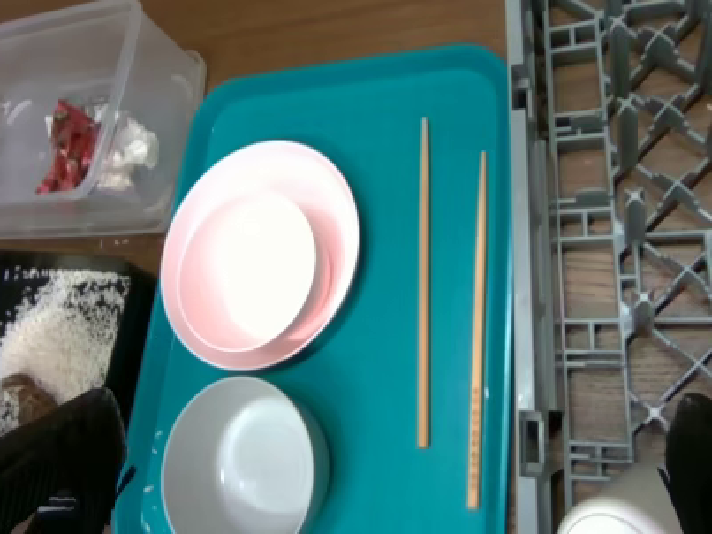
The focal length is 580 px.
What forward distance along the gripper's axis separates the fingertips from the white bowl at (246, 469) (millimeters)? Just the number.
232
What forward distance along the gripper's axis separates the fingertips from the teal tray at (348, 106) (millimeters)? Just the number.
411
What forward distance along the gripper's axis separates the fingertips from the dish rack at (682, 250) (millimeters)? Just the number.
240
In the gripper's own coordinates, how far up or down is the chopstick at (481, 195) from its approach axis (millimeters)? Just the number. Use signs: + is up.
-89
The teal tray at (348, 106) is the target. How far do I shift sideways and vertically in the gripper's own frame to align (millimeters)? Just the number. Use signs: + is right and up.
-40, -49
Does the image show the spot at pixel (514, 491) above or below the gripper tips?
below
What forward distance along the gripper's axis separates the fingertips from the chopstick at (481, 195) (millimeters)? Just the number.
312
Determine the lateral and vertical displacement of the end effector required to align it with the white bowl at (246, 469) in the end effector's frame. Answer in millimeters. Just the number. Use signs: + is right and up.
-109, -275
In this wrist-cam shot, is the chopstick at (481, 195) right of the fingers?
yes
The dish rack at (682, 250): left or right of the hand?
right
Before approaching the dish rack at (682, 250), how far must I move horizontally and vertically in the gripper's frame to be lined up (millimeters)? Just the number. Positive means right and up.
177, -95
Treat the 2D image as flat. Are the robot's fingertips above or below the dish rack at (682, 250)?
below
